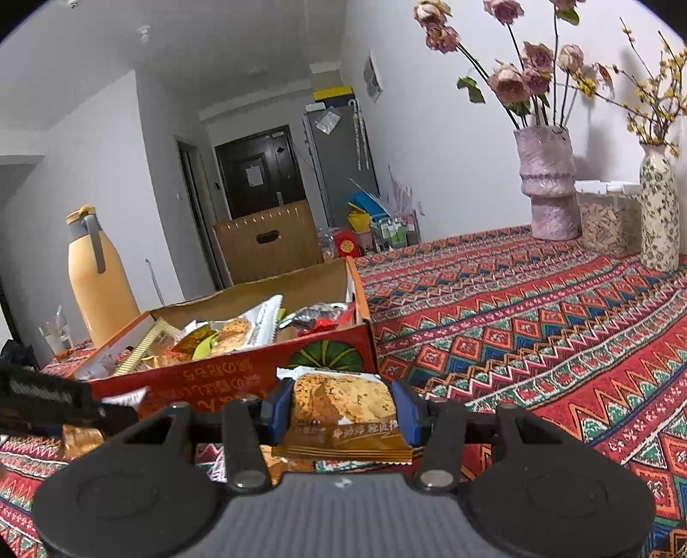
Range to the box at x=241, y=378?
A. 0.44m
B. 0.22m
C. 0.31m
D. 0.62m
B.
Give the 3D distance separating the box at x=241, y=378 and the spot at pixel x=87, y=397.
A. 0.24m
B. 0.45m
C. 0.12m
C.
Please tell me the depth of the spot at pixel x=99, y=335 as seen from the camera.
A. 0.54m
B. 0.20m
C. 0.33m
A.
